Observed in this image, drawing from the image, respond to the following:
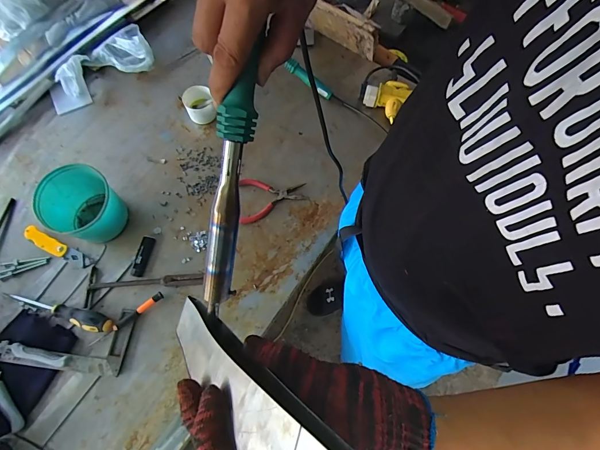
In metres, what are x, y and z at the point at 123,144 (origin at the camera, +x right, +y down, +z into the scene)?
(-0.393, -0.179, 0.757)

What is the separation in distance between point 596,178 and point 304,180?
579 mm

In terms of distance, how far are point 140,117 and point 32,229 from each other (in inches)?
12.66

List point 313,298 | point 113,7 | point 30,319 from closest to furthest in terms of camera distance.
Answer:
point 30,319
point 113,7
point 313,298

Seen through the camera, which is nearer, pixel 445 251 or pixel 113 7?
pixel 445 251

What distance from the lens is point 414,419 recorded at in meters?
0.218

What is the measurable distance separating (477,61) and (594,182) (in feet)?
0.379

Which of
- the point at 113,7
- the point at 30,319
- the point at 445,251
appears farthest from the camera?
the point at 113,7

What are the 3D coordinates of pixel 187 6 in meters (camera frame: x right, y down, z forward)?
(-0.312, -0.608, 0.946)

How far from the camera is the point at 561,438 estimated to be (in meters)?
0.229

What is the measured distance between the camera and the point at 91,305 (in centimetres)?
62.6

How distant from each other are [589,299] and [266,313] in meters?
0.511

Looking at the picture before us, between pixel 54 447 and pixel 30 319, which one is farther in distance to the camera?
pixel 30 319

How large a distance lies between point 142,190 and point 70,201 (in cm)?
12.9

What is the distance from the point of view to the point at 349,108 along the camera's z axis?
0.807 metres

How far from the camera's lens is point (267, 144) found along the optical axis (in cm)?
75.4

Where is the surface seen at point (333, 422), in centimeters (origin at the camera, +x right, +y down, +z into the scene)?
(2.0, 12.1, 20.9)

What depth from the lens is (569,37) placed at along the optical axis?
0.595ft

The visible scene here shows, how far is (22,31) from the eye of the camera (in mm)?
759

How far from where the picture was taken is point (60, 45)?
78.9 cm

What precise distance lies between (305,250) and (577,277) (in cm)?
50.2

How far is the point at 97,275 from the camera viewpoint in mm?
649
